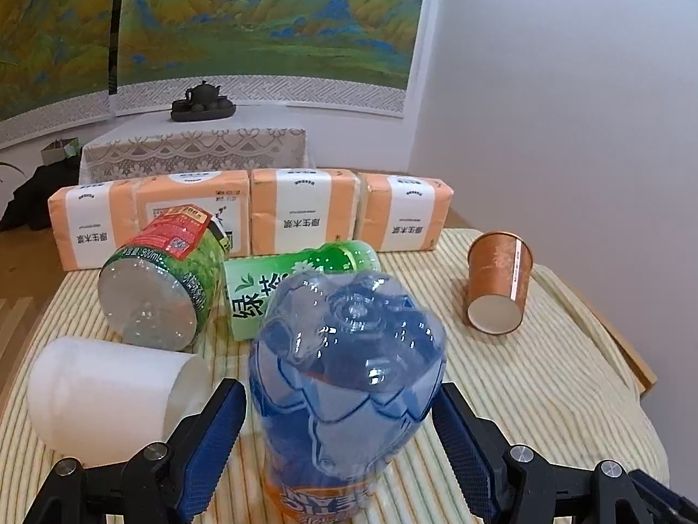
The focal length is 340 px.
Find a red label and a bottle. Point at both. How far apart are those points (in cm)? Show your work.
Red label: pixel (175, 231), depth ≈ 21.3 cm
Bottle: pixel (348, 361), depth ≈ 8.6 cm
Difference across the image ≈ 13.3 cm
Depth difference = 21.3 - 8.6 = 12.7 cm
Straight-line distance = √(difference across the image² + depth difference²) = √(13.3² + 12.7²) = 18.4 cm
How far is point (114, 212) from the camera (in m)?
0.267
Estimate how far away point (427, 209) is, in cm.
36.0
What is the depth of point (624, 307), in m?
0.656
